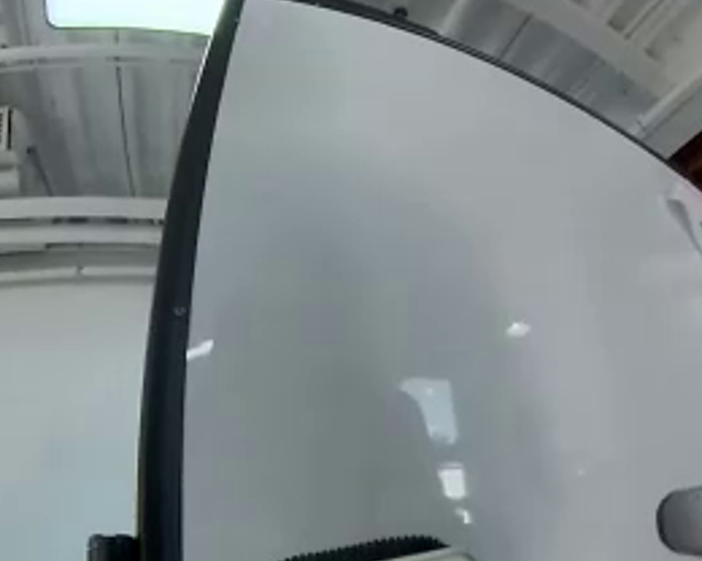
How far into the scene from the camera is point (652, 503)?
24.7 centimetres

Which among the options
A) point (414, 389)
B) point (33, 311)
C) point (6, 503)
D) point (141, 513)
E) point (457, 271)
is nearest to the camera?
point (141, 513)

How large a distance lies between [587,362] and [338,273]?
208 mm

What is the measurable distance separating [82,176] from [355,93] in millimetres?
2062

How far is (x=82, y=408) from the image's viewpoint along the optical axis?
1624 millimetres

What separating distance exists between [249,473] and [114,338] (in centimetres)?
203.0

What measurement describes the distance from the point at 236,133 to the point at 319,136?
0.064 m

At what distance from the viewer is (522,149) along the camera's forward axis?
441mm

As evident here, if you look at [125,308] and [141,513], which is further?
[125,308]

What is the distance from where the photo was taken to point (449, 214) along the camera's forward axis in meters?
0.331

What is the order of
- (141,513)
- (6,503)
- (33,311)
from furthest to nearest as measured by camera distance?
1. (33,311)
2. (6,503)
3. (141,513)

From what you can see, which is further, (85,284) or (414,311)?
(85,284)

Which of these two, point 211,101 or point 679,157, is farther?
point 679,157

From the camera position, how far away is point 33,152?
173.6cm

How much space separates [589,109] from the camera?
0.623m

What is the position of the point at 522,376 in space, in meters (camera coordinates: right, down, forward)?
(0.119, 0.060, 0.265)

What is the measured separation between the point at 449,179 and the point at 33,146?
2.134 metres

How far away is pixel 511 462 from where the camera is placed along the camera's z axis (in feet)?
0.735

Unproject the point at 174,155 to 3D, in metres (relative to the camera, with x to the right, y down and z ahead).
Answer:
(-0.810, -0.625, 1.937)

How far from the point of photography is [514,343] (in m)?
0.279

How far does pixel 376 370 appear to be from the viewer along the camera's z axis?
9.03 inches

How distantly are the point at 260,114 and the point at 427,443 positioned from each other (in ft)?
0.891

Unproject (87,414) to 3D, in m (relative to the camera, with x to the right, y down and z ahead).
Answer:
(-1.222, 0.530, 1.618)
